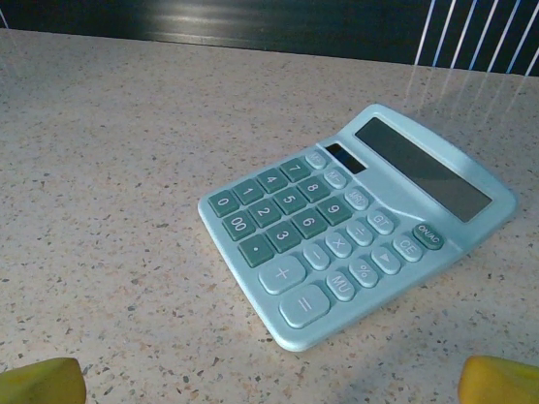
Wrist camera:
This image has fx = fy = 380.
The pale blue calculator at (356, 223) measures 0.148 metres across.
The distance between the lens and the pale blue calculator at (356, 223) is 0.209 metres.
